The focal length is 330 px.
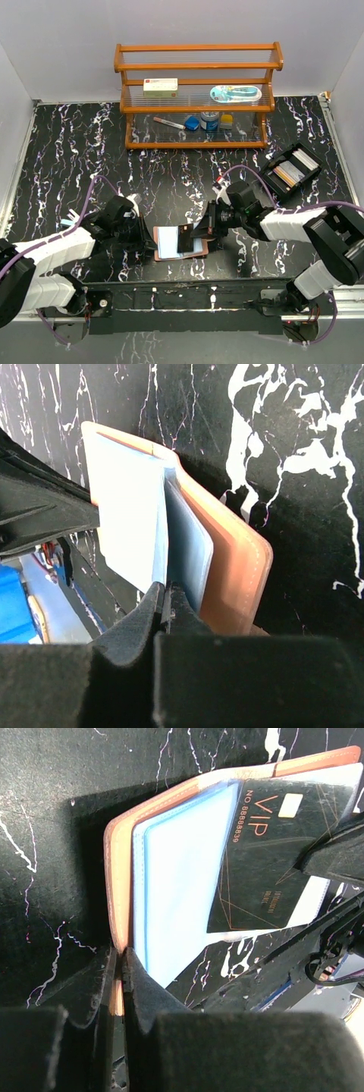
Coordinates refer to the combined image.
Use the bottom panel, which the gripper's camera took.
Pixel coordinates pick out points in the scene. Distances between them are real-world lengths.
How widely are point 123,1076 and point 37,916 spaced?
0.509 ft

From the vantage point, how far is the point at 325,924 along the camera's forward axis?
39.5 centimetres

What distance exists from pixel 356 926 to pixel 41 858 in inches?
16.94

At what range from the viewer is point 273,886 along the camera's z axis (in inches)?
7.40

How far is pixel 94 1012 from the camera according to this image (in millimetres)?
72

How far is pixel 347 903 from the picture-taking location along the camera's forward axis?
0.418 meters

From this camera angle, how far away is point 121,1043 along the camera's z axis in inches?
7.78

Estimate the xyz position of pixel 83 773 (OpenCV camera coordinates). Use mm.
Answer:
(-32, -45, 105)

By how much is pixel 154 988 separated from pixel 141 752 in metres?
0.083

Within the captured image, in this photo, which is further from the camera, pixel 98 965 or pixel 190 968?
pixel 190 968

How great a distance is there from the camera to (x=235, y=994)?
0.300 m

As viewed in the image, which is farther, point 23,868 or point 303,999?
point 303,999

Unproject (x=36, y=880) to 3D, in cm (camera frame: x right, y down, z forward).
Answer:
(-5.1, -1.1, 10.8)

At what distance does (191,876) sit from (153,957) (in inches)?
1.60

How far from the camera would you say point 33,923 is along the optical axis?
4.52 inches

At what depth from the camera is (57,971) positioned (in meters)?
0.134

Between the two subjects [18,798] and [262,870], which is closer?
[18,798]
